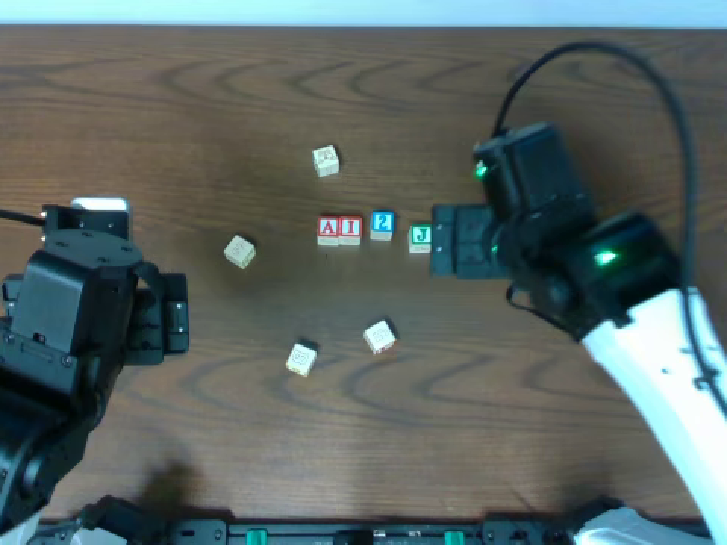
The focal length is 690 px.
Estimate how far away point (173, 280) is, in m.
0.547
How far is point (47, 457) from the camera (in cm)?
36.5
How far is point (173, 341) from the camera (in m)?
0.559
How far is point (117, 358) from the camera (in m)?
0.473
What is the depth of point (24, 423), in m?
0.360
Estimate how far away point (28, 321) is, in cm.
39.2
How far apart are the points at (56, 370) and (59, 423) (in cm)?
3.3
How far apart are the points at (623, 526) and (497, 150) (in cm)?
37.8
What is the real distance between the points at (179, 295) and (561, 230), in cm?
29.6
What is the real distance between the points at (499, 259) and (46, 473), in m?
0.377
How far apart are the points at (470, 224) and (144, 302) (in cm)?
28.8
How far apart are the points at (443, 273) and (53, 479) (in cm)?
38.8
